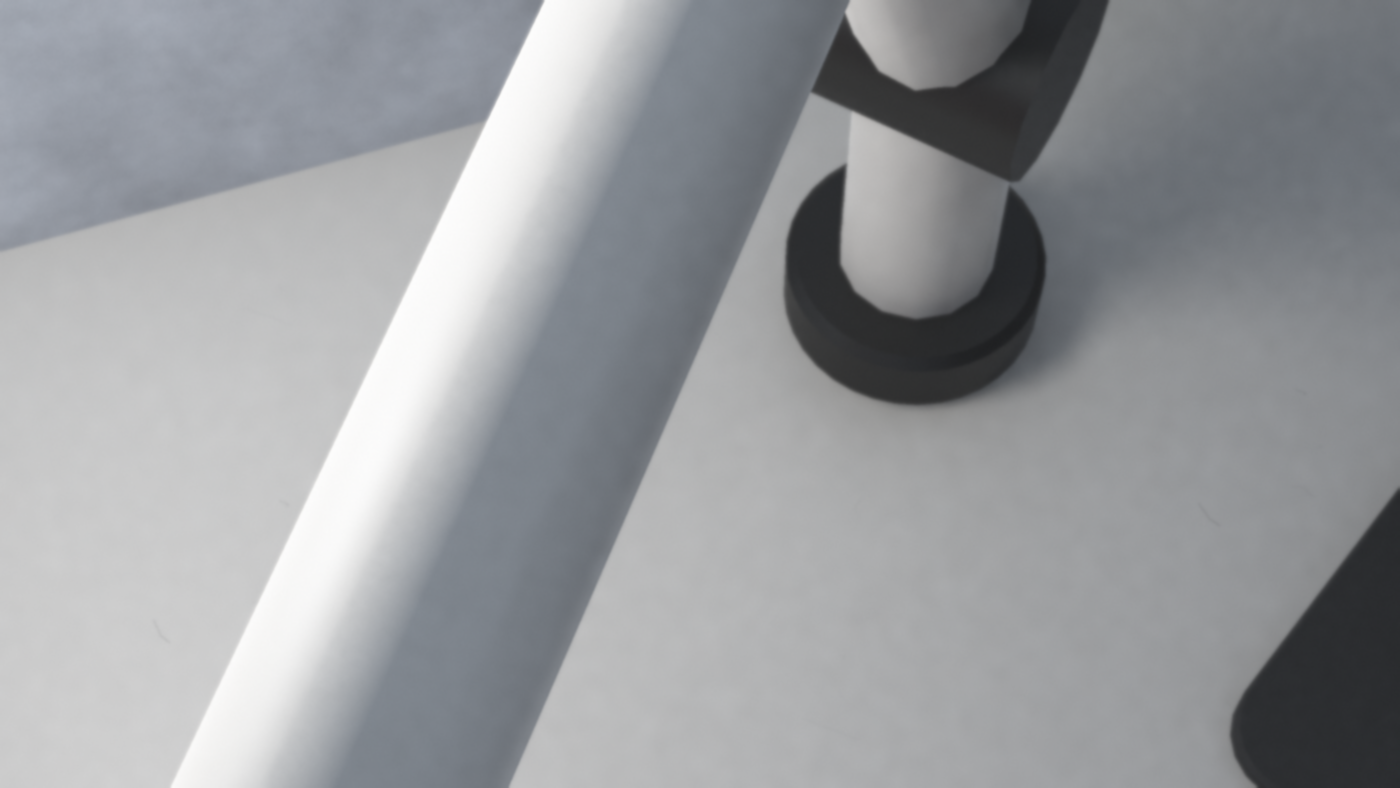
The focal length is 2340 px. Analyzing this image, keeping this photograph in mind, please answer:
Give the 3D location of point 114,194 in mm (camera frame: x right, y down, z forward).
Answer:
(-233, -79, 931)

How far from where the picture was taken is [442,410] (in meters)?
0.438

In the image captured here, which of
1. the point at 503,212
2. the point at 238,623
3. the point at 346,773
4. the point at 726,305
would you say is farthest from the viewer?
the point at 726,305

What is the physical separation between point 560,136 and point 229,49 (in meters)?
0.455

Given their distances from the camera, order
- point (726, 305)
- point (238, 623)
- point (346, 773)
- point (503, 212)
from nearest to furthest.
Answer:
point (346, 773), point (503, 212), point (238, 623), point (726, 305)

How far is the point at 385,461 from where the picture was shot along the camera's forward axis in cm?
43.8

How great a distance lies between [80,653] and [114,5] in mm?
236

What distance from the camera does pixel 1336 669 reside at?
84.1cm

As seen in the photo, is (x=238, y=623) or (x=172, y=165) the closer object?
(x=238, y=623)

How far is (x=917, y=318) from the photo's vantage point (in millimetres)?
881

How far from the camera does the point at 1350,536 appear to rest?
0.876 metres

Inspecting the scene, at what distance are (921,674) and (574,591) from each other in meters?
0.424

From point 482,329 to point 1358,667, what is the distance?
0.499 metres

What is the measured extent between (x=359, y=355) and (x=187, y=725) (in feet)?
0.528

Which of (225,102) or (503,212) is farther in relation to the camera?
(225,102)

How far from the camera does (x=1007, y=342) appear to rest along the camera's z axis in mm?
881

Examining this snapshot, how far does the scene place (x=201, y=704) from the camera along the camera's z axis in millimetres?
849

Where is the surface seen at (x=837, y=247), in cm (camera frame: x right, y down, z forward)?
(5.3, -5.6, 89.6)

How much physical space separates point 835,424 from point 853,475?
0.023 meters

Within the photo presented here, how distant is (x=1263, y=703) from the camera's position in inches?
32.88

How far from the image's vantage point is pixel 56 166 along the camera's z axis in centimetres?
90.4

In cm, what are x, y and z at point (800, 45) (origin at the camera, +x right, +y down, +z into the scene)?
(2.0, -7.1, 47.4)

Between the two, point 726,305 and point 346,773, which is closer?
point 346,773
